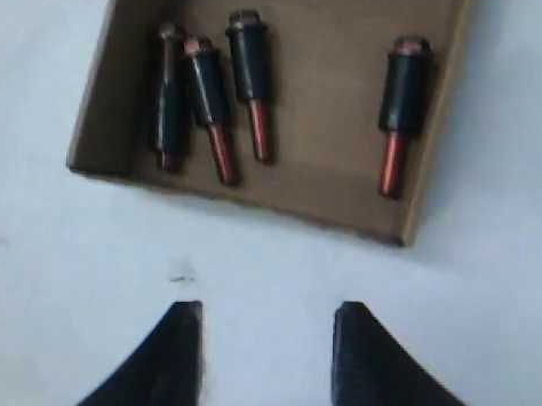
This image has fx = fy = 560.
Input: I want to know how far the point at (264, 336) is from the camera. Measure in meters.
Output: Approximately 0.283 m.
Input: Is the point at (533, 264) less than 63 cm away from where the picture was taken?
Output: Yes.
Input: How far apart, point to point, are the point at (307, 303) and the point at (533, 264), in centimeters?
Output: Approximately 10.7 cm.
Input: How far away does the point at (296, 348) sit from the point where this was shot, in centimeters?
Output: Approximately 28.0 cm.
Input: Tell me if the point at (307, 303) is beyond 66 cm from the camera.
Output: No.
